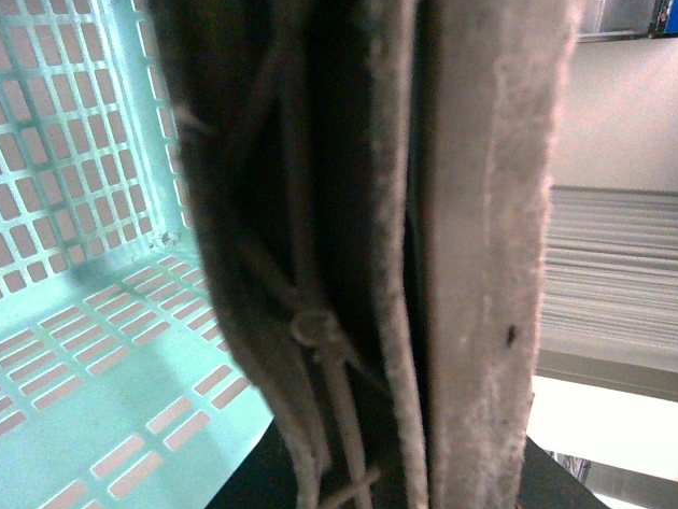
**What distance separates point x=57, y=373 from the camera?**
roughly 24.8cm

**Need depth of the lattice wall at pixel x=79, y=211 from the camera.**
roughly 29.8cm

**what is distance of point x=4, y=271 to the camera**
roughly 26.9cm

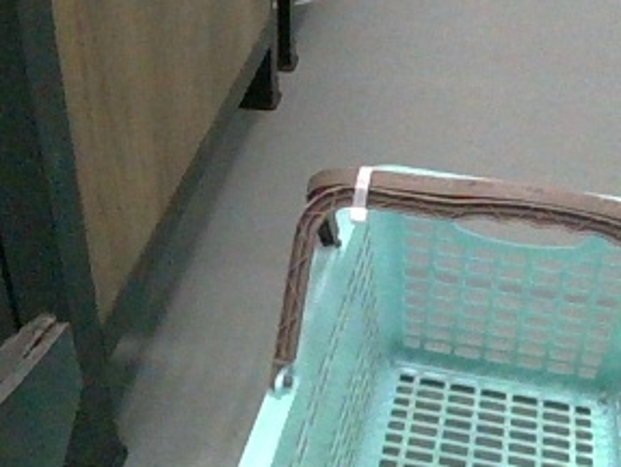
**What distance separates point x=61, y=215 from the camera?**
roughly 54.9cm

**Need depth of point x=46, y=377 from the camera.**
roughly 9.3cm

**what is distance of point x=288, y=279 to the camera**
roughly 53.9cm

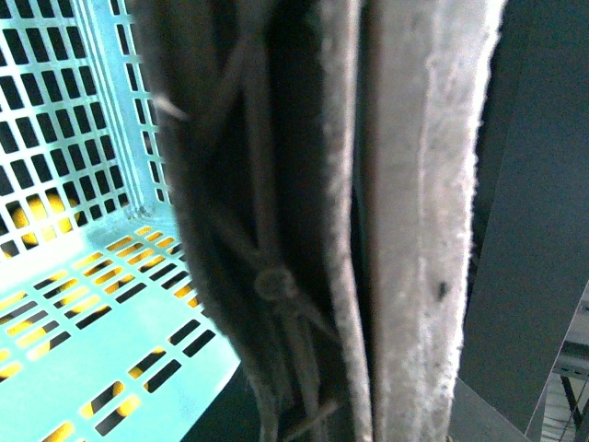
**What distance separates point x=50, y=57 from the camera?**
roughly 26.5cm

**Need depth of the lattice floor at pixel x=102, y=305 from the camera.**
roughly 26.4cm

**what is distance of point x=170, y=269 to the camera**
roughly 29.7cm

